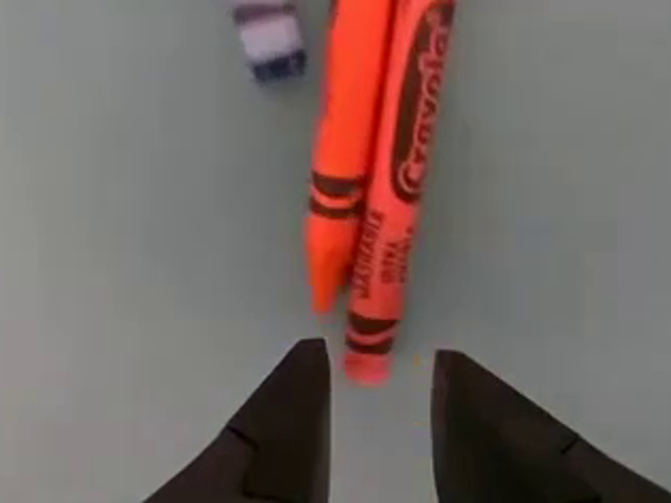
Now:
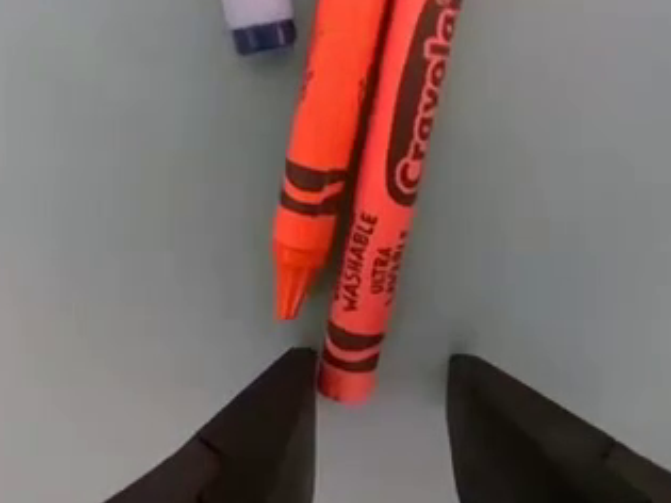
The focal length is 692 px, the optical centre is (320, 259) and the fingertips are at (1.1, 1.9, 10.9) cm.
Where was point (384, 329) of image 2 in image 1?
[396, 315]
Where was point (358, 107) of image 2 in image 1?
[370, 122]
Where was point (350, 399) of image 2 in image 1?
[367, 380]
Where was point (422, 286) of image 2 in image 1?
[431, 278]
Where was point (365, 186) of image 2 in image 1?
[374, 187]
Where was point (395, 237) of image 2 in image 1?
[402, 232]
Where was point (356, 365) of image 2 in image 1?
[372, 348]
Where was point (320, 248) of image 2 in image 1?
[348, 247]
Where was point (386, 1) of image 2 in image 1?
[387, 27]
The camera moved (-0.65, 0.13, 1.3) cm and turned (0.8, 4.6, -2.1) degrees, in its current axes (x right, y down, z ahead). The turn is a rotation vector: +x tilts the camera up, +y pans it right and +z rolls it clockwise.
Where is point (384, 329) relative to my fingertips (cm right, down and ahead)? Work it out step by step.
Match in image 1: (396, 315)
Lens distortion: small
With the camera's turn undone = (396, 315) rotated by (-0.8, -4.6, 2.1) degrees = (338, 326)
Parallax in x = 338 - 384 = -46 px
Pixels from centre = 338 - 320 = 18 px
Depth = (focal length * move right - pixels from centre * move ahead) / parallax = (692 * (-0.65) - 18 * 1.3) / (-46) = (-449.8 - 23.4) / (-46) = -473.2 / (-46) = 10.3 cm
Right of the camera = (x - centre x) * depth / focal length = (384 - 320) * 10.3 / 692 = 1.0 cm
Down from the camera = (y - centre y) * depth / focal length = (329 - 259) * 10.3 / 692 = 1.0 cm
From the fingertips = (right, down, depth) - fingertips = (1.0, 1.0, 10.3) - (1.1, 1.9, 10.9) = (-0.1, -0.9, -0.6) cm
Between the fingers? yes
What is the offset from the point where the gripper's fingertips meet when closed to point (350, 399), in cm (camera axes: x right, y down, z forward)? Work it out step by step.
Match in image 1: (367, 380)
Lens distortion: small
With the camera's turn undone = (367, 380) rotated by (-0.8, -4.6, 2.1) degrees = (307, 390)
Parallax in x = 307 - 350 = -43 px
Pixels from centre = 307 - 320 = -13 px
Depth = (focal length * move right - pixels from centre * move ahead) / parallax = (692 * (-0.65) - (-13) * 1.3) / (-43) = (-449.8 - (-16.9)) / (-43) = -432.9 / (-43) = 10.1 cm
Right of the camera = (x - centre x) * depth / focal length = (350 - 320) * 10.1 / 692 = 0.4 cm
Down from the camera = (y - centre y) * depth / focal length = (399 - 259) * 10.1 / 692 = 2.0 cm
From the fingertips = (right, down, depth) - fingertips = (0.4, 2.0, 10.1) - (1.1, 1.9, 10.9) = (-0.7, 0.1, -0.8) cm
Between the fingers? yes
